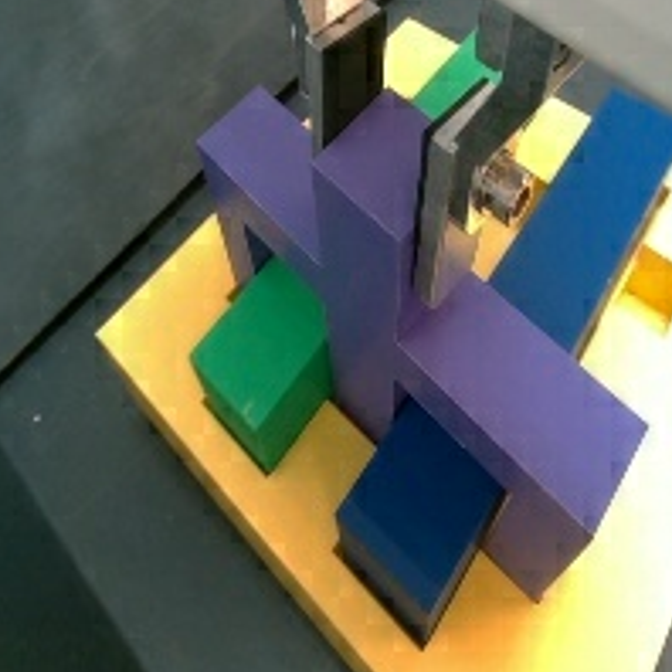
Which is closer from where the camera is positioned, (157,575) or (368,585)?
(368,585)

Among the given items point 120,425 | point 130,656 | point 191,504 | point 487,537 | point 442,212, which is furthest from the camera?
point 120,425

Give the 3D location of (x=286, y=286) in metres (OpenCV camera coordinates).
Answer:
(-0.019, -0.014, 0.208)

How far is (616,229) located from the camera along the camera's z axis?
206 mm

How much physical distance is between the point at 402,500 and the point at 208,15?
293 millimetres

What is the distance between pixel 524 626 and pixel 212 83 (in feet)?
1.001

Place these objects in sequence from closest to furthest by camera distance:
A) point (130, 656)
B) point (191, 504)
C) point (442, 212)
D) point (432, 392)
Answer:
1. point (442, 212)
2. point (432, 392)
3. point (130, 656)
4. point (191, 504)

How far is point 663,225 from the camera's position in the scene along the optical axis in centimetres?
23.9

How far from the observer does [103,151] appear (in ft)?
1.056

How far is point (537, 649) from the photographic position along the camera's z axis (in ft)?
0.556

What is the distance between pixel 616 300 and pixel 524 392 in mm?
137

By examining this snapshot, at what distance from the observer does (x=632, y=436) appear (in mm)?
137

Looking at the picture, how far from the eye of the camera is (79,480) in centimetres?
27.2

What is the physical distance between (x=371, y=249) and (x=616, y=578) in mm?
123

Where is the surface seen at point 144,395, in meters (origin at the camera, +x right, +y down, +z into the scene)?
(-0.082, 0.019, 0.232)

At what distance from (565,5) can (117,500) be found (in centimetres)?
26.0

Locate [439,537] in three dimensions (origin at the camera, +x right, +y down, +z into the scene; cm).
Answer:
(3.1, 4.5, 15.7)

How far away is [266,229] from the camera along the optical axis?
186 millimetres

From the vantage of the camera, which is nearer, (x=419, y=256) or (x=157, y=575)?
(x=419, y=256)

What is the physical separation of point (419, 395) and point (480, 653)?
69 mm

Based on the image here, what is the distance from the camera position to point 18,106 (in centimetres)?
30.0

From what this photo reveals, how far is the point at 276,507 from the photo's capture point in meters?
0.199

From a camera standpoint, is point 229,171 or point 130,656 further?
point 130,656
